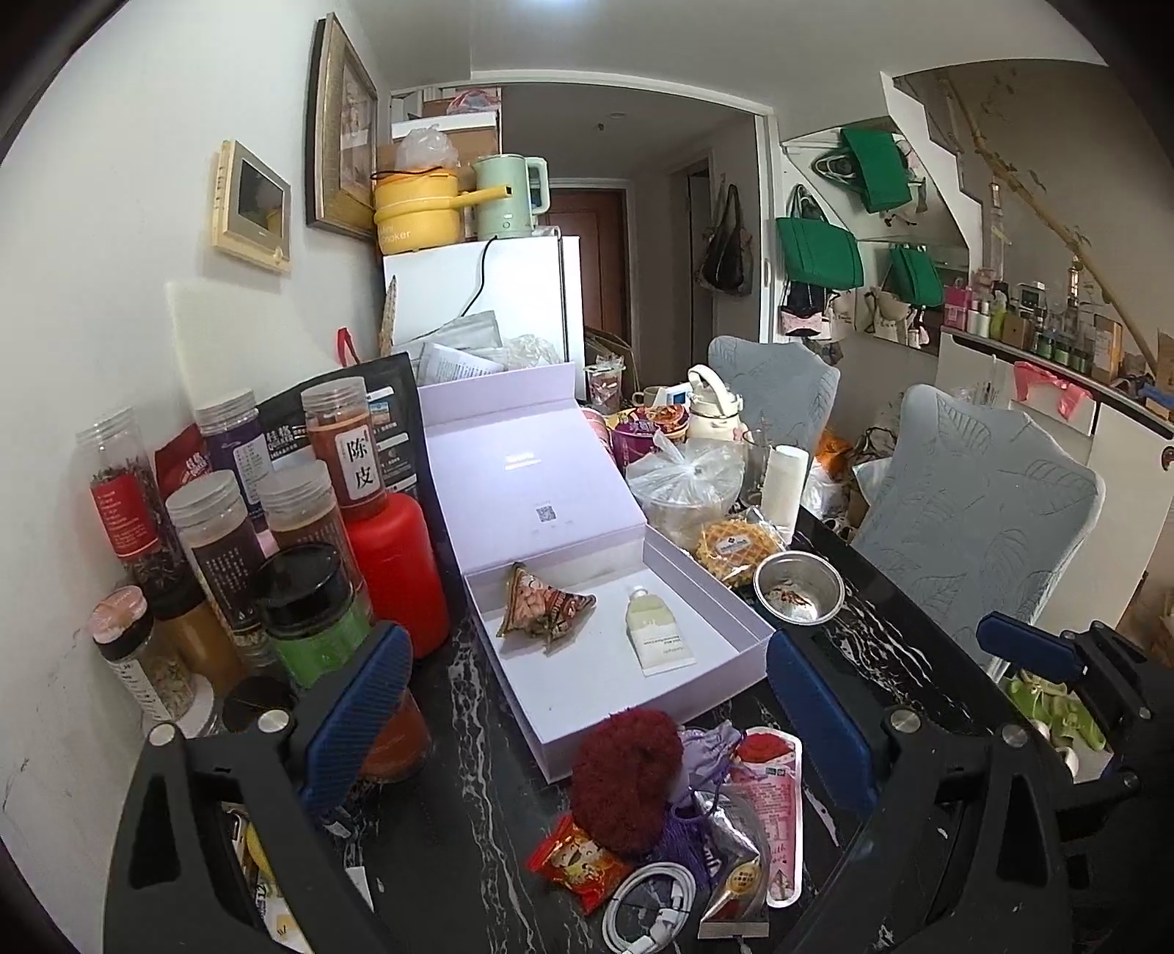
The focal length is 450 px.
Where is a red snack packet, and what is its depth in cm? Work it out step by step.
Position in the image: (544, 610)
Opposite edges: (507, 598), (579, 614)
Apparent size = √((579 - 507)² + (614 - 598)²) = 74 px
Physical size ≈ 7.3 cm
Distance = focal length × physical size / apparent size = 450 × 7.3 / 74 = 44.4 cm
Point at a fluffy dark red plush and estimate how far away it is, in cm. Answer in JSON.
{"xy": [625, 770], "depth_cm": 24.3}
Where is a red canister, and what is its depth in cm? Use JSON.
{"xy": [393, 548], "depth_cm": 36.2}
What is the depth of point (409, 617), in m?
0.388
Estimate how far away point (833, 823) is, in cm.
23.2
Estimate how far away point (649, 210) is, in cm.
314.6
